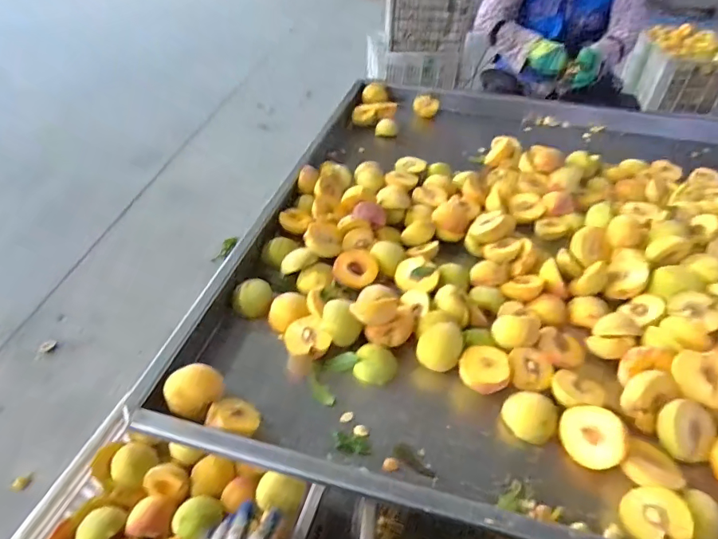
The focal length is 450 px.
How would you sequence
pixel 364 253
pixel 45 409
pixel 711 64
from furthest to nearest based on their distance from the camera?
1. pixel 711 64
2. pixel 45 409
3. pixel 364 253

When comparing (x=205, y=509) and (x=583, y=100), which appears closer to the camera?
(x=205, y=509)

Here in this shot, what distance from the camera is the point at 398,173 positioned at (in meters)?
0.97

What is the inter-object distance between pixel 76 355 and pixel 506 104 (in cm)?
142.4

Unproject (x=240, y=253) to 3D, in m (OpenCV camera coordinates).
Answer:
(-0.193, -0.026, 0.733)

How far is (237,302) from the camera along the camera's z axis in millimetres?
693

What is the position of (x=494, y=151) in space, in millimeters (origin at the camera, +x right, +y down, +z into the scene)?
(317, -275, 1059)

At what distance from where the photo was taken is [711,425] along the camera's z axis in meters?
0.54

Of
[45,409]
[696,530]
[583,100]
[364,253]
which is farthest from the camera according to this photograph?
[583,100]

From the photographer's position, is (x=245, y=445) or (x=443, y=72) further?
(x=443, y=72)

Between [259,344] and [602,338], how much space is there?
49.6 cm

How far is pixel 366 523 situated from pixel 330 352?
230mm

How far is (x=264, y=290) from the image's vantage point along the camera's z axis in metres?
0.71

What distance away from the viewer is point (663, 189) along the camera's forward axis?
93.6 centimetres

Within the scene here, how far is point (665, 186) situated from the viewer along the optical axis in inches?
37.26

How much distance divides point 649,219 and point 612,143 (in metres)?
0.52

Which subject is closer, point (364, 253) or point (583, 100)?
point (364, 253)

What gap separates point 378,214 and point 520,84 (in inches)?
39.04

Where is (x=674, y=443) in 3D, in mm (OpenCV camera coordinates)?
(367, 203, 527)

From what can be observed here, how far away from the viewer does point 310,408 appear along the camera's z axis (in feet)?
1.92

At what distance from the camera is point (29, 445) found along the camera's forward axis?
0.96m

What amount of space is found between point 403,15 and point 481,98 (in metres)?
0.89

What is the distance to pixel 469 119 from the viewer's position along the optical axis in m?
1.45
